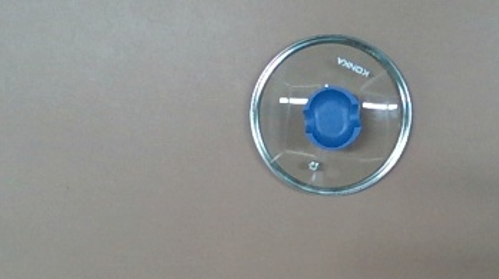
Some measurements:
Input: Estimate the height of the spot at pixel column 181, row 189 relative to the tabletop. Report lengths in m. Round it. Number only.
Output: 0.00
